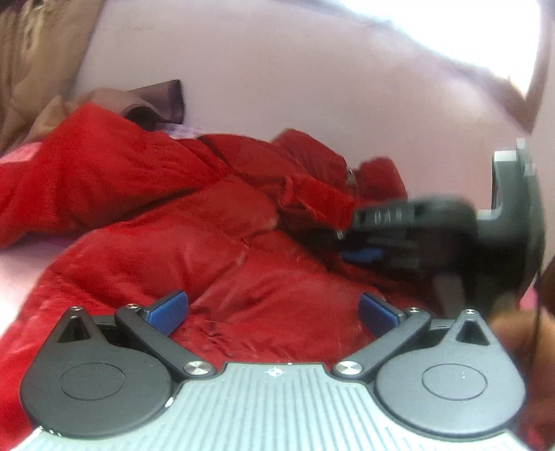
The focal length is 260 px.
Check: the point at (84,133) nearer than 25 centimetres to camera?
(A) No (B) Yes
B
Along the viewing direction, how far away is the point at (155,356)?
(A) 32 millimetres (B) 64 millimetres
B
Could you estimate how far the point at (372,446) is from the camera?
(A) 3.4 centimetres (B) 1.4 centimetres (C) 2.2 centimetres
A
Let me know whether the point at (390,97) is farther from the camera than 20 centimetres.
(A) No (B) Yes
B
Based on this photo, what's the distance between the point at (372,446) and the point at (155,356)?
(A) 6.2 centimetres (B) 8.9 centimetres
A
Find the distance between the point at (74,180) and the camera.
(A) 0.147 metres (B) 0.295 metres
A
